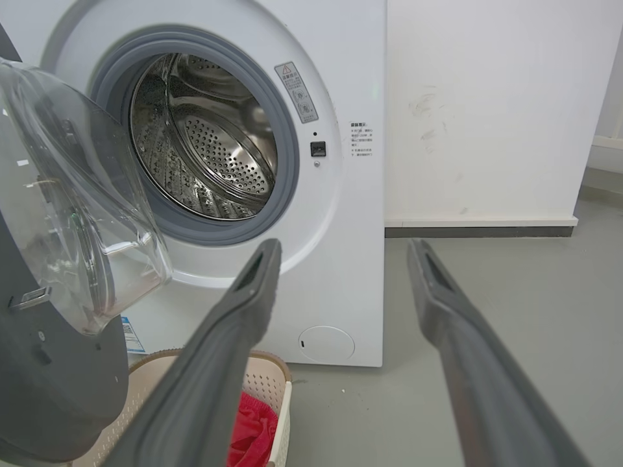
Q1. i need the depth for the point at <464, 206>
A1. ~1.049 metres

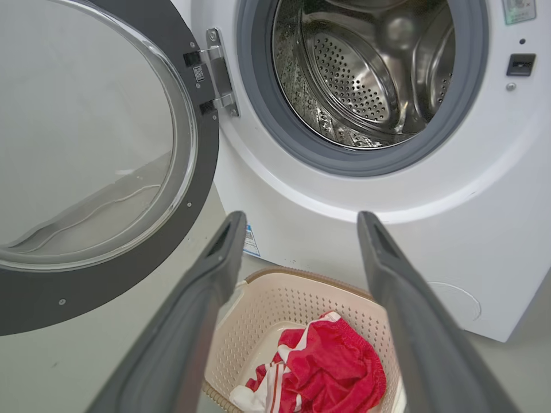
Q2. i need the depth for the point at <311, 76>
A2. ~0.775 metres

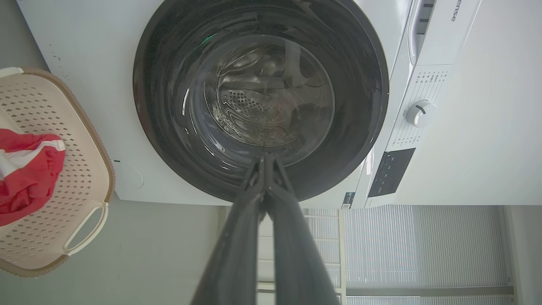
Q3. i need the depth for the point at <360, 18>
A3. ~0.326 metres

